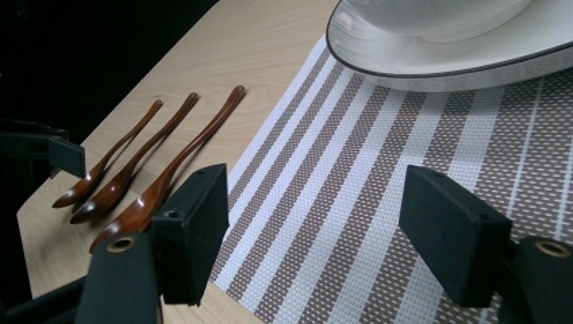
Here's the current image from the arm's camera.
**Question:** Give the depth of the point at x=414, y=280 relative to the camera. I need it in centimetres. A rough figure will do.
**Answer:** Its depth is about 10 centimetres.

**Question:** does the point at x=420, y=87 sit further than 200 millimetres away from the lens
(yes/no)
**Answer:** No.

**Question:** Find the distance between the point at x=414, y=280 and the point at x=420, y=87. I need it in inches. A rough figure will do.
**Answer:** That's roughly 3 inches.

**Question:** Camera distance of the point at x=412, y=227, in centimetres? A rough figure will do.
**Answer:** I'd estimate 8 centimetres.

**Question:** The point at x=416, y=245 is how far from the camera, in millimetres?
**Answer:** 84 millimetres from the camera.

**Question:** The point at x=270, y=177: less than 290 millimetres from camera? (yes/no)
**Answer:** Yes.

